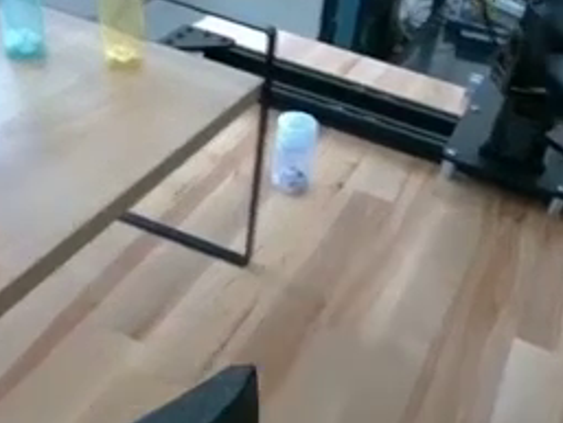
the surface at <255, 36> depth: 85cm
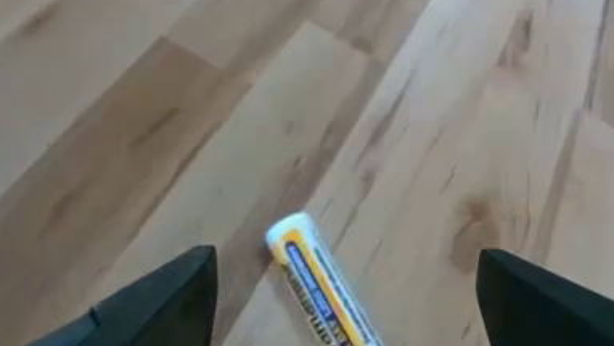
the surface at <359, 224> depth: 20cm
